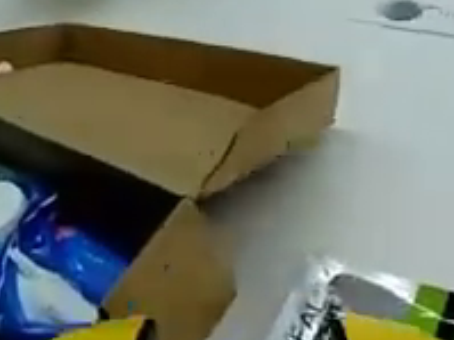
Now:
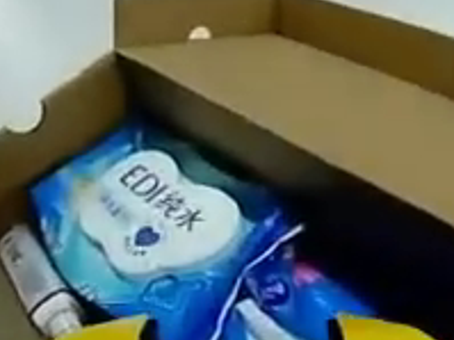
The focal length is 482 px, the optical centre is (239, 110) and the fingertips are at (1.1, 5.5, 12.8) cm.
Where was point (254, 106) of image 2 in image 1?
[27, 117]
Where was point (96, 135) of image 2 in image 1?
out of view
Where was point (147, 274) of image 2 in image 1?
out of view
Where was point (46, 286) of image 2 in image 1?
out of view
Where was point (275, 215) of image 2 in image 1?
[39, 191]
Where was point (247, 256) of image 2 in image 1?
[20, 222]
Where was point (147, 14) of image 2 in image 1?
out of view
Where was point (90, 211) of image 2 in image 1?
out of view
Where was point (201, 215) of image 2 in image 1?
out of view
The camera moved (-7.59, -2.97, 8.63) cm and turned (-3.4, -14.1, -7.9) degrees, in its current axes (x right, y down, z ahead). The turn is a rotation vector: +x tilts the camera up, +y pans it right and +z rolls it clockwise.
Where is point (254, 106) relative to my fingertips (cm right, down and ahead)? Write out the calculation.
In image 1: (27, 117)
Lens distortion: too large to triangulate
Depth by eye ≈ 24.2 cm
Right of the camera = (x - centre x) × depth / focal length = (254 - 239) × 24.2 / 482 = 0.8 cm
Down from the camera = (y - centre y) × depth / focal length = (106 - 110) × 24.2 / 482 = -0.2 cm
Offset = (right, down, depth) - fingertips = (0.8, -0.2, 24.2) - (1.1, 5.5, 12.8) = (-0.3, -5.7, 11.4) cm
Would closing now pinch that exact spot? no
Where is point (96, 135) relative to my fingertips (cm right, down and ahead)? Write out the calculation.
In image 1: out of view, so can't triangulate
Depth by eye ≈ 32.4 cm
Right of the camera ≈ -9.9 cm
Down from the camera ≈ 1.7 cm
Offset = (right, down, depth) - fingertips = (-9.9, 1.7, 32.4) - (1.1, 5.5, 12.8) = (-11.0, -3.8, 19.6) cm
Would closing now pinch that exact spot? no
